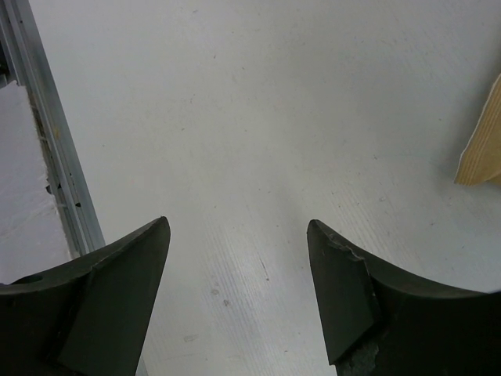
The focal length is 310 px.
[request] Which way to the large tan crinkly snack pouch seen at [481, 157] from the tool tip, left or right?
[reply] Right.
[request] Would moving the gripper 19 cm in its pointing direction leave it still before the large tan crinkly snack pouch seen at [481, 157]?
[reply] Nope.
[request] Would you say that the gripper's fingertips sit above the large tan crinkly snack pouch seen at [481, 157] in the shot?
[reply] Nope.
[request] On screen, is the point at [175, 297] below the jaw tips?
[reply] Yep.
